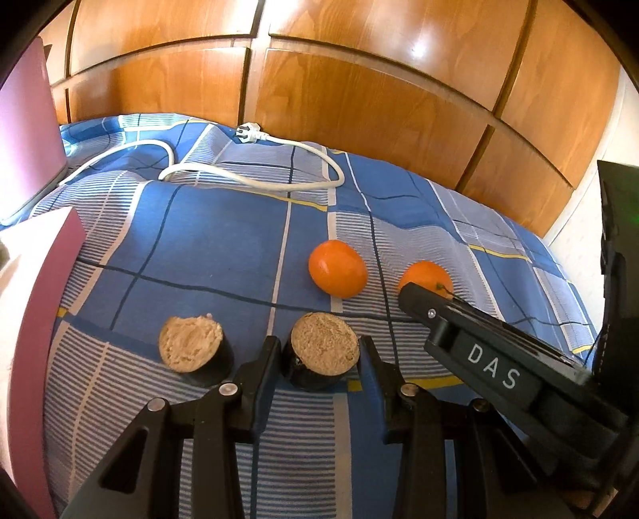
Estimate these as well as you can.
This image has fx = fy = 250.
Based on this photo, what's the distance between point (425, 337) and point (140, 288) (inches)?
7.5 inches
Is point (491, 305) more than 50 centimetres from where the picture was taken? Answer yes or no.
No
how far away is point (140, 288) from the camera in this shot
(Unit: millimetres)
126 millimetres
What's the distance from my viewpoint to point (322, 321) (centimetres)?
11.2 centimetres
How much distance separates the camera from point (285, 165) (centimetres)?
23.9 centimetres
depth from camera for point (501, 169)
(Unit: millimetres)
337 millimetres
